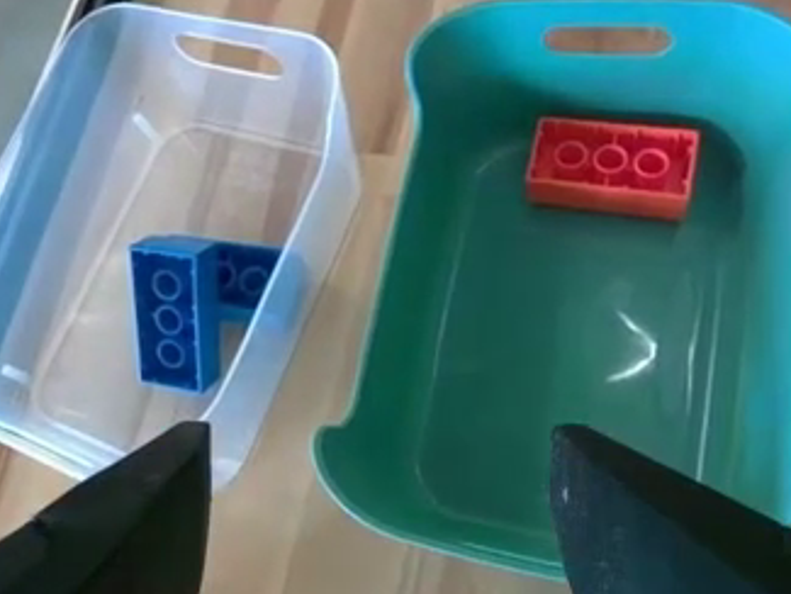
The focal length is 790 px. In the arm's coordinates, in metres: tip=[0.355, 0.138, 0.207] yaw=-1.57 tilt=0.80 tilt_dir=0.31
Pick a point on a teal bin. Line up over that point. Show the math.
Teal bin: pixel (626, 327)
Going straight down, the gripper lands at: (521, 586)
Error right in the picture ≈ 0.052 m
Error up in the picture ≈ 0.098 m
Picture right, in the arm's axes = (cos(yaw), sin(yaw)) = (cos(-1.57), sin(-1.57)) = (0.001, -1.000)
Picture up, in the arm's axes = (-sin(yaw), cos(yaw)) = (1.000, 0.001)
Move = error right · picture right + error up · picture up = 0.052 · (0.001, -1.000) + 0.098 · (1.000, 0.001) = (0.098, -0.052) m
Goal = tip + move = (0.355, 0.138) + (0.098, -0.052) = (0.453, 0.086) m
Distance to move = √(0.098² + (-0.052)²) = 0.111 m
Already lined up (within 0.02 m)? 0.111 ≥ 0.02, so no
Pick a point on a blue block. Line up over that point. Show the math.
Blue block: pixel (174, 266)
Going straight down, the gripper lands at: (521, 586)
Error right in the picture ≈ -0.125 m
Error up in the picture ≈ 0.127 m
Picture right, in the arm's axes = (cos(yaw), sin(yaw)) = (cos(-1.57), sin(-1.57)) = (0.001, -1.000)
Picture up, in the arm's axes = (-sin(yaw), cos(yaw)) = (1.000, 0.001)
Move = error right · picture right + error up · picture up = -0.125 · (0.001, -1.000) + 0.127 · (1.000, 0.001) = (0.127, 0.125) m
Goal = tip + move = (0.355, 0.138) + (0.127, 0.125) = (0.482, 0.263) m
Distance to move = √(0.127² + 0.125²) = 0.178 m
Already lined up (within 0.02 m)? 0.178 ≥ 0.02, so no
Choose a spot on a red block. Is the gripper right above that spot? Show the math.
Red block: pixel (604, 169)
Going straight down, the gripper lands at: (521, 586)
Error right in the picture ≈ 0.051 m
Error up in the picture ≈ 0.158 m
Picture right, in the arm's axes = (cos(yaw), sin(yaw)) = (cos(-1.57), sin(-1.57)) = (0.001, -1.000)
Picture up, in the arm's axes = (-sin(yaw), cos(yaw)) = (1.000, 0.001)
Move = error right · picture right + error up · picture up = 0.051 · (0.001, -1.000) + 0.158 · (1.000, 0.001) = (0.158, -0.051) m
Goal = tip + move = (0.355, 0.138) + (0.158, -0.051) = (0.513, 0.087) m
Distance to move = √(0.158² + (-0.051)²) = 0.166 m
Lined up (within 0.02 m)? 0.166 ≥ 0.02, so no
